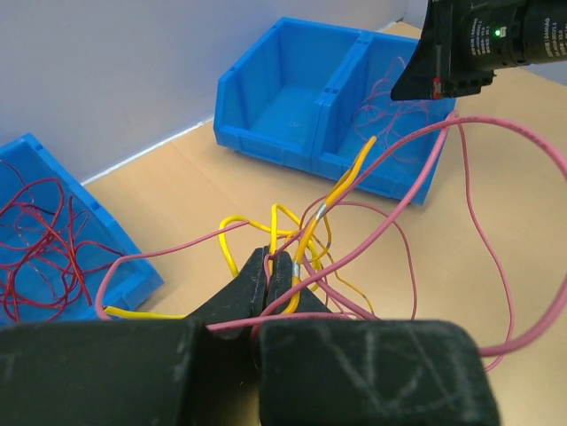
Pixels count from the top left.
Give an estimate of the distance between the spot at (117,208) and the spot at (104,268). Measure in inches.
About 4.0 inches.
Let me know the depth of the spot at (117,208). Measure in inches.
About 19.3 inches.
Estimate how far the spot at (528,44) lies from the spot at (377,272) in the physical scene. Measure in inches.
About 10.2 inches.
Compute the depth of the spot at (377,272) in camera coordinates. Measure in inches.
About 16.2 inches.
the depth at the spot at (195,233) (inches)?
About 18.0 inches.
